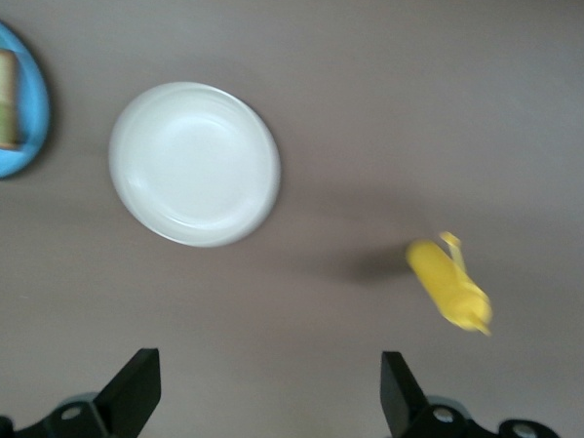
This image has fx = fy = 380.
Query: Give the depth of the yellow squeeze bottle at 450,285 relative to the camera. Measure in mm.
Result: 401 millimetres
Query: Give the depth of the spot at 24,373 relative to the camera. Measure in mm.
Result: 581 millimetres
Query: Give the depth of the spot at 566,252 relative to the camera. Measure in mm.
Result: 514 millimetres
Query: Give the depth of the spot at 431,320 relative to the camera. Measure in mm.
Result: 548 millimetres
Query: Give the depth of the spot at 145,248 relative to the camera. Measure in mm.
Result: 522 millimetres
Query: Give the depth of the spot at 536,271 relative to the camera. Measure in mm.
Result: 523 millimetres
